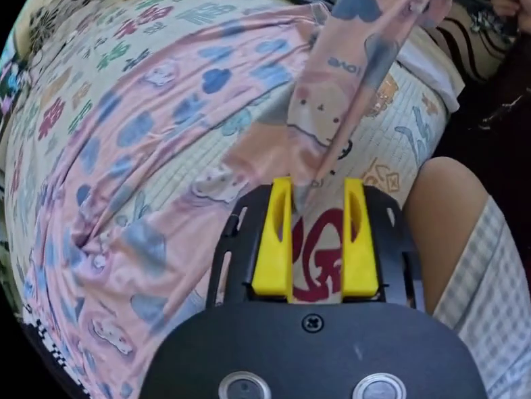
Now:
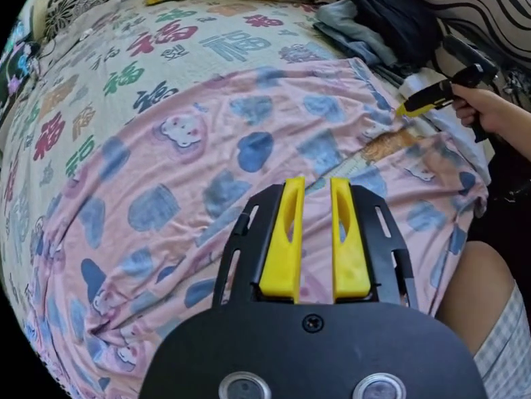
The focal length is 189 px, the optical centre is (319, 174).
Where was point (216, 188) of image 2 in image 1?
[184, 106]
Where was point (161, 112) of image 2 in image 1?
[144, 67]
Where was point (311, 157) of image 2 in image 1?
[263, 77]
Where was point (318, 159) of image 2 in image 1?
[268, 78]
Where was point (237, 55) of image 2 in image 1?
[206, 19]
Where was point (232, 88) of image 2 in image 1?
[200, 41]
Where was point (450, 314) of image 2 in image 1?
[416, 224]
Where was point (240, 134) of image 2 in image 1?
[205, 69]
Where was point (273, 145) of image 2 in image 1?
[231, 73]
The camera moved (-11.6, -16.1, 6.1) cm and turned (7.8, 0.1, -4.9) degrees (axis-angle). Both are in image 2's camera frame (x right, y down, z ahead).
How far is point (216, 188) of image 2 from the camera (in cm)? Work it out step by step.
In image 1: (184, 106)
Lens distortion: too large to triangulate
Depth by eye ≈ 31.8 cm
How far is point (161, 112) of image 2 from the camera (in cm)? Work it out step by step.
In image 1: (144, 67)
Lens distortion: too large to triangulate
Depth by eye ≈ 33.3 cm
